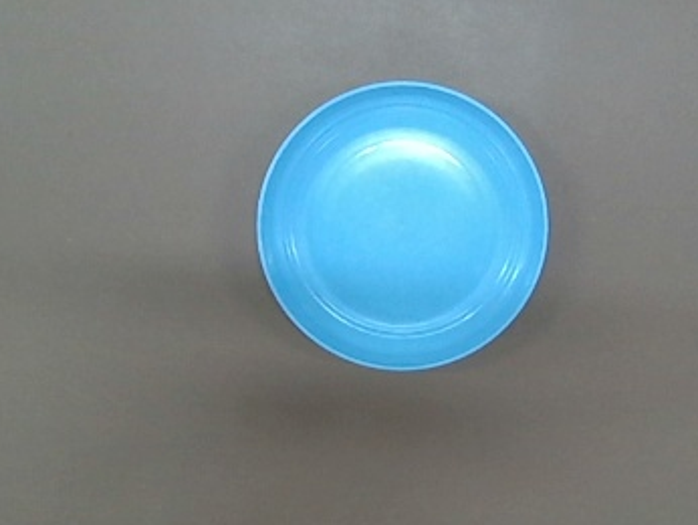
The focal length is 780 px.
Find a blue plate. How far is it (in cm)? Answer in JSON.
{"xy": [400, 225], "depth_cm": 54.7}
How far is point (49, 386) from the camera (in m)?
0.571
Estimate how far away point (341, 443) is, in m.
0.579
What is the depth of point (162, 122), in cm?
54.1
